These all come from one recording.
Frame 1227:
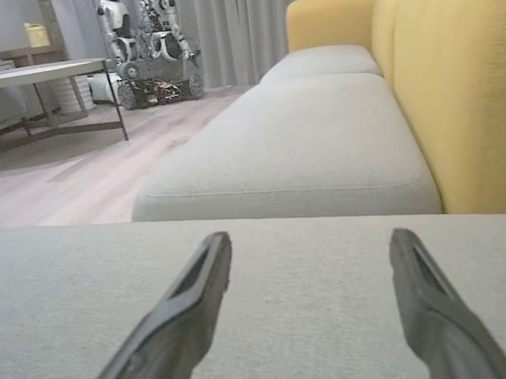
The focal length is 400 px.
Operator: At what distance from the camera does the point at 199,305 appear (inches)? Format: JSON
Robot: {"answer_in": 3}
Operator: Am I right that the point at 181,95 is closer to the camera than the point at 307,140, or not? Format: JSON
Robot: {"answer": false}
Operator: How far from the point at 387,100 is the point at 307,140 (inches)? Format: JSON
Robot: {"answer_in": 18}
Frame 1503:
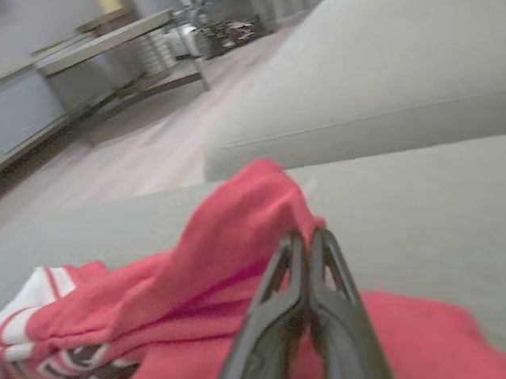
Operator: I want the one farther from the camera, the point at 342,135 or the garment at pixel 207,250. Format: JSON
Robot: {"answer": "point at 342,135"}
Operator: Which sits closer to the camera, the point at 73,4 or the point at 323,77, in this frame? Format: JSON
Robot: {"answer": "point at 323,77"}
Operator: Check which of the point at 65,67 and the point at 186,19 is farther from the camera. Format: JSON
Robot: {"answer": "point at 186,19"}
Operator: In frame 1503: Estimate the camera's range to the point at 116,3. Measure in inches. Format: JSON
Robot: {"answer_in": 119}
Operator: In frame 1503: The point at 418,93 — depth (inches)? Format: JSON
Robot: {"answer_in": 18}
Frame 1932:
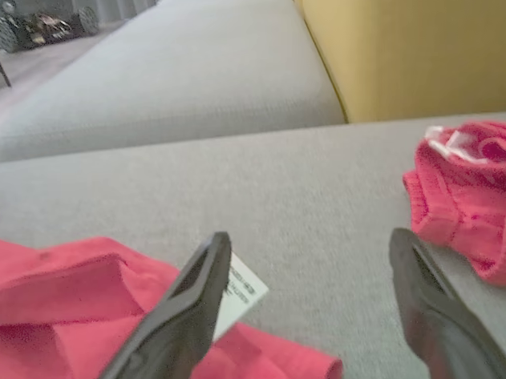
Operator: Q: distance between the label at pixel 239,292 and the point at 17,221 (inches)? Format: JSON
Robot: {"answer_in": 9}
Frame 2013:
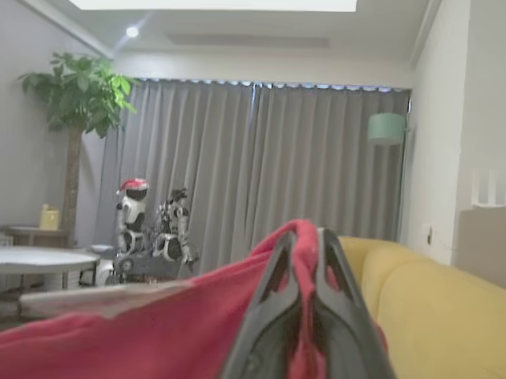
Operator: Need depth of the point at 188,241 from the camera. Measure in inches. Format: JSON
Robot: {"answer_in": 141}
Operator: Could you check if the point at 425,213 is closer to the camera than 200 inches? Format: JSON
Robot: {"answer": true}
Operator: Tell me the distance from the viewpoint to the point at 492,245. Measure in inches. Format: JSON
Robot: {"answer_in": 46}
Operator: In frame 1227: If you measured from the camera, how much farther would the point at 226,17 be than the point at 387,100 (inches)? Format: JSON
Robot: {"answer_in": 102}
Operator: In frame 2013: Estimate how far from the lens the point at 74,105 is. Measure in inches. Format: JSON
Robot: {"answer_in": 134}
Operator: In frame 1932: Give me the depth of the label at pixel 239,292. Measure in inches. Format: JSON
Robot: {"answer_in": 7}
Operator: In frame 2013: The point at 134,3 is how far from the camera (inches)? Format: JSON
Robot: {"answer_in": 131}
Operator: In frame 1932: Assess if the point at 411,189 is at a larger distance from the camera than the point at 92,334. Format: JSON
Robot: {"answer": true}
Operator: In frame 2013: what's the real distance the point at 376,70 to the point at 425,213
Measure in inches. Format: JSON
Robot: {"answer_in": 75}
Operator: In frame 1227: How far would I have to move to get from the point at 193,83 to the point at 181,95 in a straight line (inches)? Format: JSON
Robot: {"answer_in": 6}
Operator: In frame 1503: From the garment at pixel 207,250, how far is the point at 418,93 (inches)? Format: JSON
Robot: {"answer_in": 16}
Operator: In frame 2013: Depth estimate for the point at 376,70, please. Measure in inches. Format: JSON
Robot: {"answer_in": 145}
